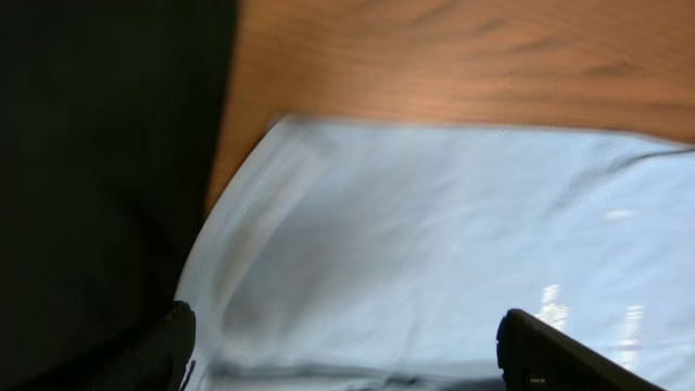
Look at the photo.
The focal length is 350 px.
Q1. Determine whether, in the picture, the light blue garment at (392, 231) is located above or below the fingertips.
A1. The light blue garment at (392, 231) appears above the fingertips in the picture.

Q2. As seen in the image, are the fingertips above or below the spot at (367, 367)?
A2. The fingertips appear above the spot at (367, 367) in the image.

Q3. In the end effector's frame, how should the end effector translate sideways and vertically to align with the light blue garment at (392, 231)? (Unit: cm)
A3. Shift 2.7 cm to the right and 4.3 cm down.

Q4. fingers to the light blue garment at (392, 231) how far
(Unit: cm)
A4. Looks like 12.6 cm.

